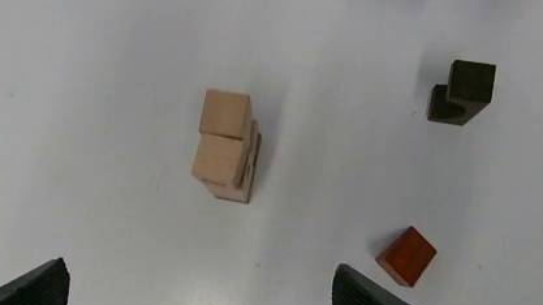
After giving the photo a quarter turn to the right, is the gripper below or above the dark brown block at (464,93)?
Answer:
Above
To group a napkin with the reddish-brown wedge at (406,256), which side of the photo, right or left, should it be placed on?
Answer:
Right
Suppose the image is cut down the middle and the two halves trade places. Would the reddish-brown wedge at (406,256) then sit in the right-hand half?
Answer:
No
